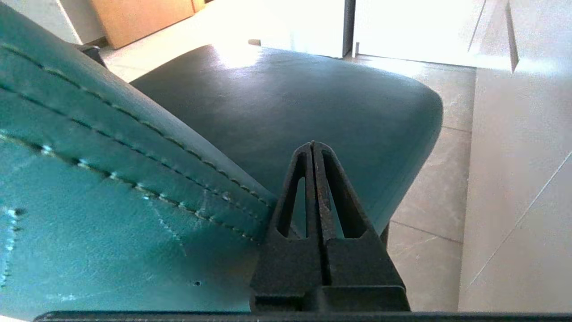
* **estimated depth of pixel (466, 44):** 153.0 centimetres.
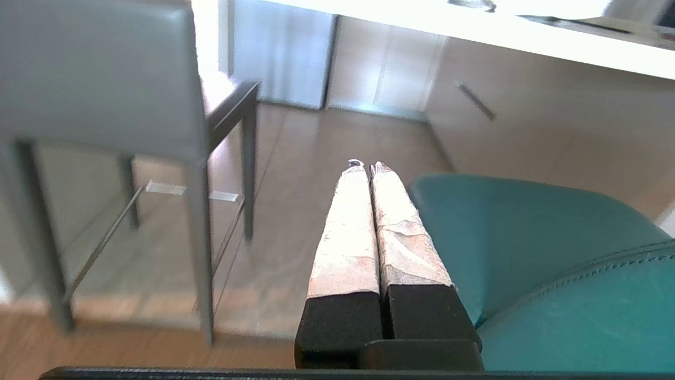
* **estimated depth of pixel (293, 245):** 124.4 centimetres.
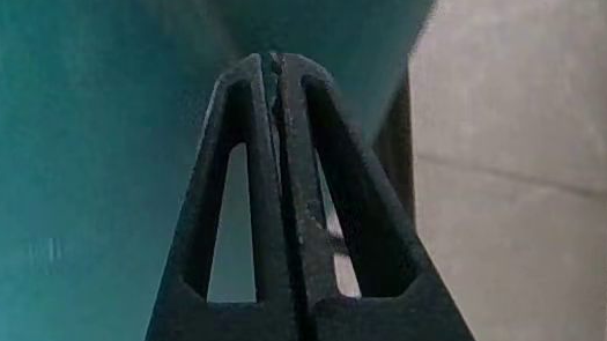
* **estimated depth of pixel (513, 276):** 85.4 centimetres.
